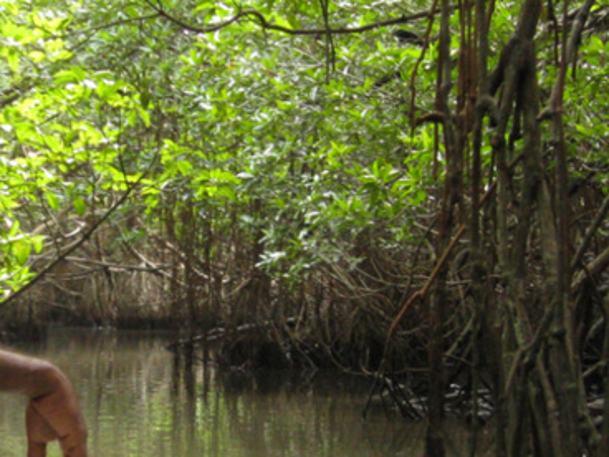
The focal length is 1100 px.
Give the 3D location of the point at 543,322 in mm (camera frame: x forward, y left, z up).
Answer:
(2499, -532, -211)

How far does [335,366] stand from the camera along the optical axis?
999 cm

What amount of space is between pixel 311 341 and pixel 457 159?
7612 millimetres

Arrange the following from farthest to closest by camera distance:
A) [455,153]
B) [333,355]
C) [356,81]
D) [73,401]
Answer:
[333,355] → [356,81] → [455,153] → [73,401]

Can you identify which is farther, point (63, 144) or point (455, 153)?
point (63, 144)

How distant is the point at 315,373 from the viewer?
10075 millimetres

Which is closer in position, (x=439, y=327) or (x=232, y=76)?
(x=439, y=327)

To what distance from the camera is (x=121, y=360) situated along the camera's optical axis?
11.9 m

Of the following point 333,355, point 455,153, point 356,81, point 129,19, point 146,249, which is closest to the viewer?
point 455,153

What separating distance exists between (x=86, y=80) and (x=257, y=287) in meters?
5.45

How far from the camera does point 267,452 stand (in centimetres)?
609

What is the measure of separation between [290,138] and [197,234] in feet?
14.2

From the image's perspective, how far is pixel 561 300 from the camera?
7.97 feet

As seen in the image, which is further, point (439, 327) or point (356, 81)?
point (356, 81)

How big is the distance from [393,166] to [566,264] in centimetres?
412

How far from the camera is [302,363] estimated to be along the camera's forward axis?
10249mm

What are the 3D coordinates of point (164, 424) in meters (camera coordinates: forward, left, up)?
(7.02, 0.91, -1.27)

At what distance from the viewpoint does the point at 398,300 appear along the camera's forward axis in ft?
27.2

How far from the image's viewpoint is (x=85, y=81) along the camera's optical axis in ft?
16.4

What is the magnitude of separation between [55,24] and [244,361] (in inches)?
198

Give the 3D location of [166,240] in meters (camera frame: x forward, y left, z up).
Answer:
(12.04, 1.53, -0.14)

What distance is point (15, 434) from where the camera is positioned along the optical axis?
6338 mm

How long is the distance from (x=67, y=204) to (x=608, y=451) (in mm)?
7857
